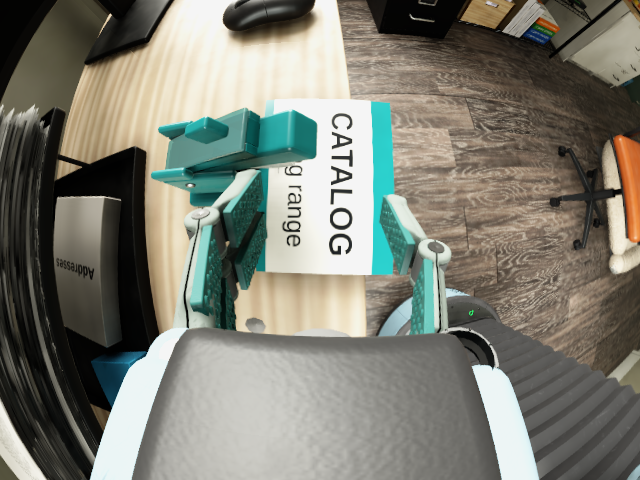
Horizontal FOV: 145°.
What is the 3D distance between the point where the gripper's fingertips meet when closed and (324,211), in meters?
0.067

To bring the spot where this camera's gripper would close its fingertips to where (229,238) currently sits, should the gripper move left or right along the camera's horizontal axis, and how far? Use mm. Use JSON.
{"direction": "left", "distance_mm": 39}

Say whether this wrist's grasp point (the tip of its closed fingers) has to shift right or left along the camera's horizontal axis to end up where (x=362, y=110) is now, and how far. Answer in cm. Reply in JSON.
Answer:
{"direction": "right", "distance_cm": 3.5}

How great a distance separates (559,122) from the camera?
3.105 ft

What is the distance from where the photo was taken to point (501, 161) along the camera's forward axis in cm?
95.8

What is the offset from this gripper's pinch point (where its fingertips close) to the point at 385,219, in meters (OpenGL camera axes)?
(0.035, 0.001, -0.003)

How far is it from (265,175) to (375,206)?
0.092 meters

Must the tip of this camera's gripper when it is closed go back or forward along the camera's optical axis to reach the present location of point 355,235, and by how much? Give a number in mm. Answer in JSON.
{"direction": "forward", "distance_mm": 65}

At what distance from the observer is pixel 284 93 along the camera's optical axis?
215mm

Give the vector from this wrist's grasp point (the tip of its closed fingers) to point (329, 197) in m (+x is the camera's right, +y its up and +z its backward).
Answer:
(0.006, 0.023, -0.066)

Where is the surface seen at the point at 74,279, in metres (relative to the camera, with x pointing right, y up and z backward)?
(-0.274, -0.044, -0.185)

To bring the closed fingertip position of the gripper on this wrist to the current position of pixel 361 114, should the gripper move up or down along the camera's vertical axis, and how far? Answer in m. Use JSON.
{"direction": "up", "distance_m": 0.097}

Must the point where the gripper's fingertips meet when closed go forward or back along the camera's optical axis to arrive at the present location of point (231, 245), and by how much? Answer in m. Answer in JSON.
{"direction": "back", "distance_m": 0.029}

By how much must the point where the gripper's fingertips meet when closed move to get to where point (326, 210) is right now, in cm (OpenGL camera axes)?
(0.4, 1.3, -6.6)

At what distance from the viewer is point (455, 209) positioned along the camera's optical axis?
964 millimetres

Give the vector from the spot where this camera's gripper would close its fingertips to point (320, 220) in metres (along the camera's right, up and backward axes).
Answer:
(-0.001, 0.005, -0.066)

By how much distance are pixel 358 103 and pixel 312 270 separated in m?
0.149

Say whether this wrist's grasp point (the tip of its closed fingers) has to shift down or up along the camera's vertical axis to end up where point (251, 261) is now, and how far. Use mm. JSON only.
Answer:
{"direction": "down", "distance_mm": 21}

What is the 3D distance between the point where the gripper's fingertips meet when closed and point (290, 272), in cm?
8.0

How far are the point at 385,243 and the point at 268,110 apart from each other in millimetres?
152
